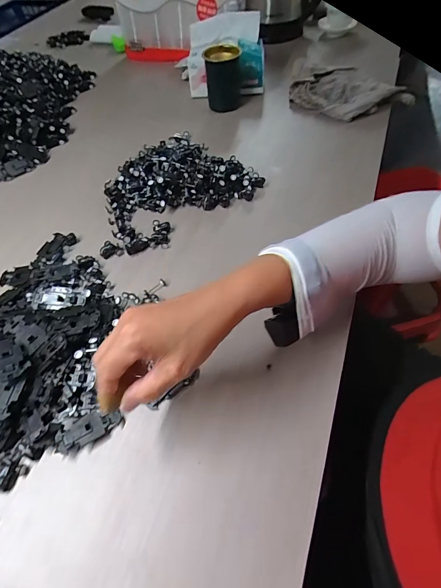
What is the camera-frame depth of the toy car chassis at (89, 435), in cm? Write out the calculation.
Opposite edges: (55, 449), (123, 417)
Actual size parallel to the image plane ≈ 7.8 cm
Apparent size = √((123 − 55)² + (449 − 417)²) = 75 px
Focal length ≈ 350 px
Distance from the camera = focal length × actual size / apparent size = 350 × 7.8 / 75 = 36.4 cm
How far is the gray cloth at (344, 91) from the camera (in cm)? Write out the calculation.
Opposite edges: (292, 79), (413, 103)
Actual size parallel to the image plane ≈ 24.4 cm
Apparent size = √((413 − 292)² + (103 − 79)²) = 123 px
Distance from the camera = focal length × actual size / apparent size = 350 × 24.4 / 123 = 69.4 cm
